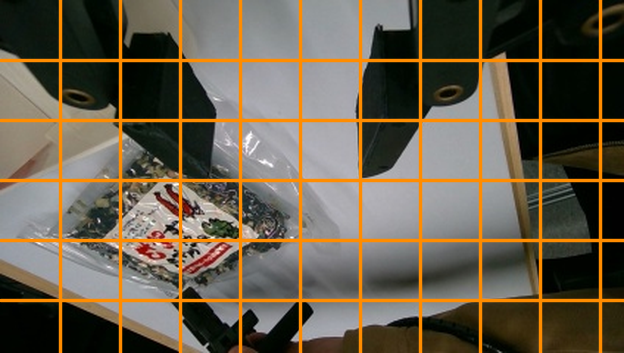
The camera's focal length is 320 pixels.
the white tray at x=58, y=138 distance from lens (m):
0.22
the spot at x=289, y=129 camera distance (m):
0.24
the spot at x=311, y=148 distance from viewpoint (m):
0.25
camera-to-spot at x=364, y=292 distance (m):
0.41
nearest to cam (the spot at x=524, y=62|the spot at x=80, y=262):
spot at x=524, y=62
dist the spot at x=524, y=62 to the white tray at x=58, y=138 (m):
0.38
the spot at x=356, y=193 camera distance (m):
0.29
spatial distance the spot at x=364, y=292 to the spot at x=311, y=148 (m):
0.24
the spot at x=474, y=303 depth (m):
0.33
